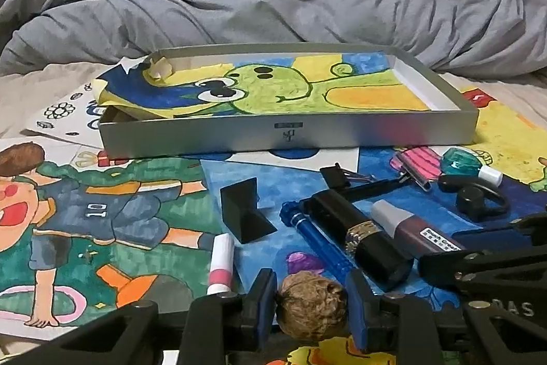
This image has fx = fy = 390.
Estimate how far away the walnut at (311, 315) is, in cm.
14.3
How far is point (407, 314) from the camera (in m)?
0.093
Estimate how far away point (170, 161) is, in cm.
31.8
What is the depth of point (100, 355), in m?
0.065
